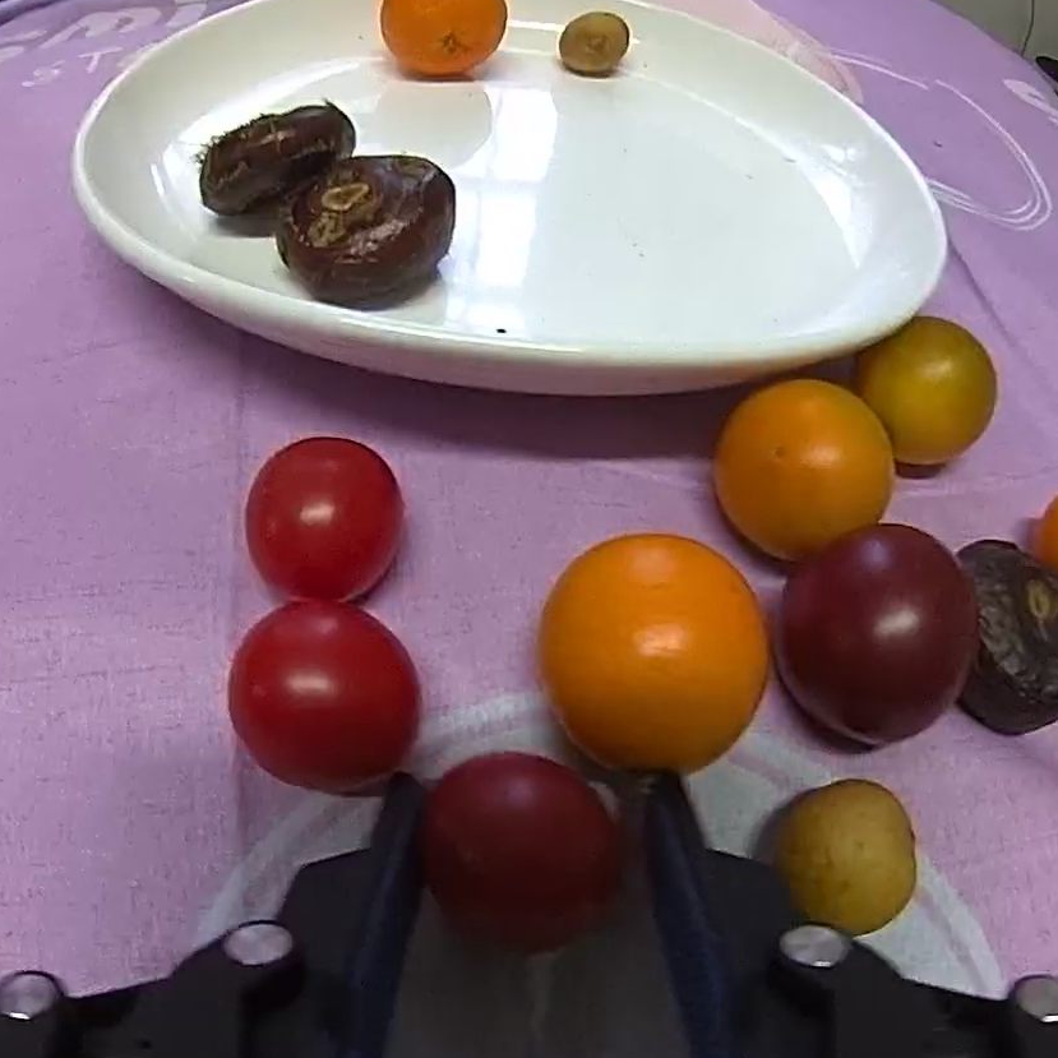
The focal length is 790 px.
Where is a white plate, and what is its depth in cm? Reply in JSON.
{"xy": [697, 217], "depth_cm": 21.3}
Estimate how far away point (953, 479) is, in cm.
18.3
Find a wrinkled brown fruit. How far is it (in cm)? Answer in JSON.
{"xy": [370, 229], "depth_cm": 15.4}
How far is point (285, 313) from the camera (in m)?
0.126
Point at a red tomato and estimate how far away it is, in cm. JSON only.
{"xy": [322, 689], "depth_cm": 10.8}
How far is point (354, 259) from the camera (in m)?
0.155
